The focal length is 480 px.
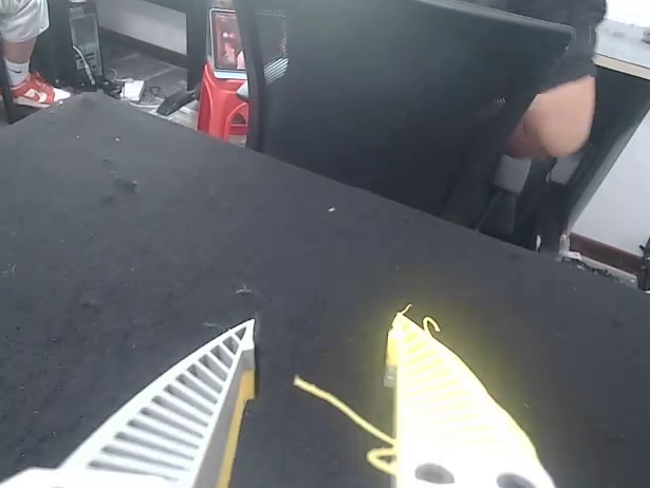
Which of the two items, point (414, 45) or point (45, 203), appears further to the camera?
point (414, 45)

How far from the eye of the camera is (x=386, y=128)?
2.492 ft

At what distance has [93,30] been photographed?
240.8cm

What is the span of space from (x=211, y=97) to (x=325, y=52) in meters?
1.115

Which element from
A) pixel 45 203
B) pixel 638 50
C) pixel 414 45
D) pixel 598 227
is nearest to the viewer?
pixel 45 203

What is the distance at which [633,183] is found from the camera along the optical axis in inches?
62.09

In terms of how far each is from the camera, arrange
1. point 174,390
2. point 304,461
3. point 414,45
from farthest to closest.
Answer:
point 414,45
point 304,461
point 174,390

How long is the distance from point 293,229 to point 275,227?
0.018m

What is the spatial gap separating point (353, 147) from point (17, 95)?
1.691m

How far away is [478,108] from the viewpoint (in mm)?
687

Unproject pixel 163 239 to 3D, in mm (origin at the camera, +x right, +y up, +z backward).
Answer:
(-147, 4, -431)

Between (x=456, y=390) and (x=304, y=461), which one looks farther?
(x=304, y=461)

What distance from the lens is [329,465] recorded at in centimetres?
29.9

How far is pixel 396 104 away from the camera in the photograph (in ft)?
2.384

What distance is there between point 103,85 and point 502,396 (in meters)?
2.612

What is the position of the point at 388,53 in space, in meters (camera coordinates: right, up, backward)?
(0.089, 0.269, -0.681)

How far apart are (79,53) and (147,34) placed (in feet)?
1.534

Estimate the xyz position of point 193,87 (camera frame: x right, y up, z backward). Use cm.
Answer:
(-64.4, 77.1, -233.9)

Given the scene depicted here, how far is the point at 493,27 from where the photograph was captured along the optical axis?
60.5cm

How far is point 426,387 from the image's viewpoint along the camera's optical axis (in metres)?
0.103

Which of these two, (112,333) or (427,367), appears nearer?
(427,367)

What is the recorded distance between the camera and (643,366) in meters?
0.423

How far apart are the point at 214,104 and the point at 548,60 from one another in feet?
4.399
